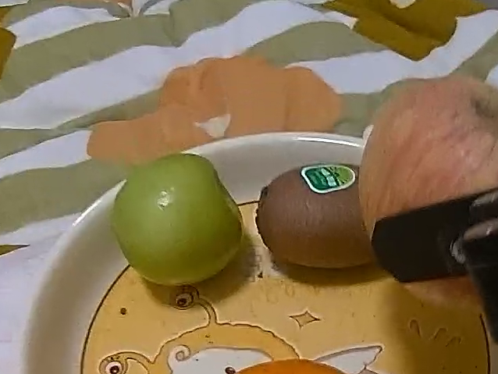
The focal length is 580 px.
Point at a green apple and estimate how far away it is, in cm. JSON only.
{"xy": [176, 217], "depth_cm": 22.0}
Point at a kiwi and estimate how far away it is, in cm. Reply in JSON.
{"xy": [310, 224], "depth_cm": 22.6}
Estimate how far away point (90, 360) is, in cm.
22.7
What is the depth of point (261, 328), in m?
0.234
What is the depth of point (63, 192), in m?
0.567
